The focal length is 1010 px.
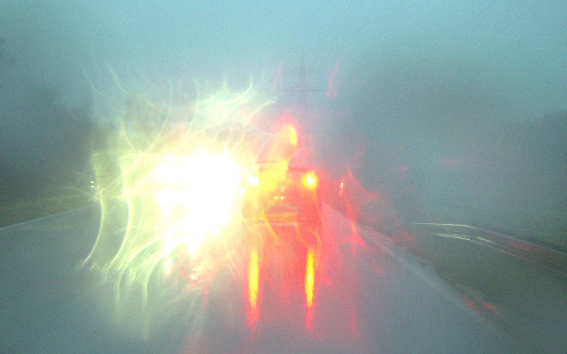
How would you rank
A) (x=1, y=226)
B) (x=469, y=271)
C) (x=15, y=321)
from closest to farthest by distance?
(x=15, y=321) → (x=469, y=271) → (x=1, y=226)

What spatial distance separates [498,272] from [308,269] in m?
7.72

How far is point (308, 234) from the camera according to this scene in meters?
20.0

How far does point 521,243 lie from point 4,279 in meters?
6.43

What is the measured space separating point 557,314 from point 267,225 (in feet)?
35.8

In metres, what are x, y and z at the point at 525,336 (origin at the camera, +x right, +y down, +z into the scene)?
(2.16, 1.43, 8.95)

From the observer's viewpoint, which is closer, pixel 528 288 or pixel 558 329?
pixel 558 329

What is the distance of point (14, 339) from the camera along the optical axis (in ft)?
28.2

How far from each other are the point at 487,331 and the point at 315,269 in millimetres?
10909

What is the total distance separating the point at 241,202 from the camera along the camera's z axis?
1992cm

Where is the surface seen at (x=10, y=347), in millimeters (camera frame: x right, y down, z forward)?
(-2209, 1407, 8240)

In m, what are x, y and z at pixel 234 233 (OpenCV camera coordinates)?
(-0.93, 1.17, 19.99)

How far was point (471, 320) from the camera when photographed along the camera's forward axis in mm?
9832

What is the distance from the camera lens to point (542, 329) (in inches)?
359

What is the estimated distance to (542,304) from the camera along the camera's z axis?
32.3 feet

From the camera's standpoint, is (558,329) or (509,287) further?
(509,287)

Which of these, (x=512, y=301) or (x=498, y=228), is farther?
(x=498, y=228)

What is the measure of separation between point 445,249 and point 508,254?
8.59ft

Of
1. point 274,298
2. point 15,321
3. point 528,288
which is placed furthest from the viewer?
point 274,298

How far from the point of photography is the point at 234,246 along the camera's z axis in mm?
19971

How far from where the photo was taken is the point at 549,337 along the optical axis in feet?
28.7

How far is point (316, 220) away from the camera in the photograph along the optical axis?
2007cm

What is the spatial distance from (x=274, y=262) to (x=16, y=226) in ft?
20.6
